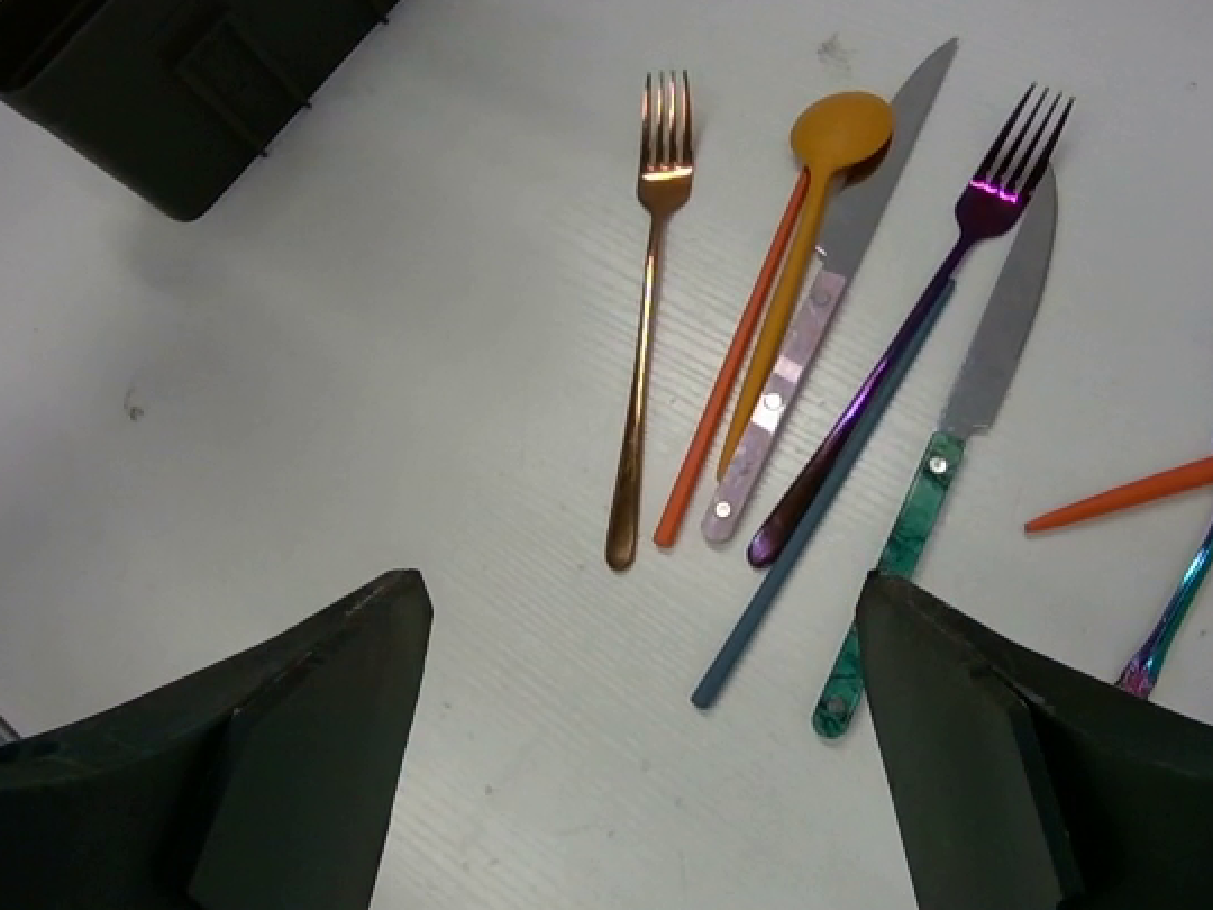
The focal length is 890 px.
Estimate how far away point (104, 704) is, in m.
0.370
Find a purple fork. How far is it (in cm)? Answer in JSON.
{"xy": [996, 196], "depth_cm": 34.2}
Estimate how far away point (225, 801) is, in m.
0.080
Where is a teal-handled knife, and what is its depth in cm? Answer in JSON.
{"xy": [982, 383], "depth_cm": 32.4}
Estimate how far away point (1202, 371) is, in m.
0.309
